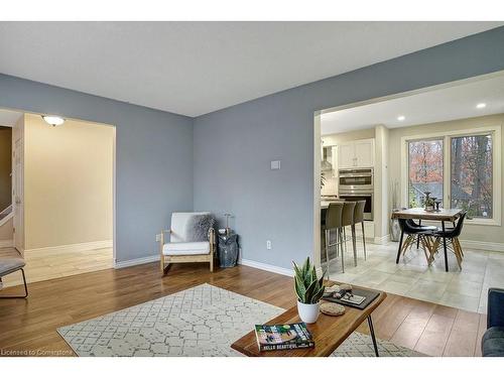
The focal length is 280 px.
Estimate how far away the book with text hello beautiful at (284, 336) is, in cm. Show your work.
Edges: (256, 338), (311, 335)
Real size ≈ 26.7 cm
Size in pixels = √((311 - 256)² + (338 - 335)²) = 55 px
Distance from the camera = focal length · real size / size in pixels = 280 · 26.7 / 55 = 135.9 cm
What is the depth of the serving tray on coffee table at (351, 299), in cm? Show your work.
Edges: (324, 293), (374, 300)
Real size ≈ 32.3 cm
Size in pixels = √((374 - 324)² + (300 - 293)²) = 50 px
Distance from the camera = focal length · real size / size in pixels = 280 · 32.3 / 50 = 180.9 cm
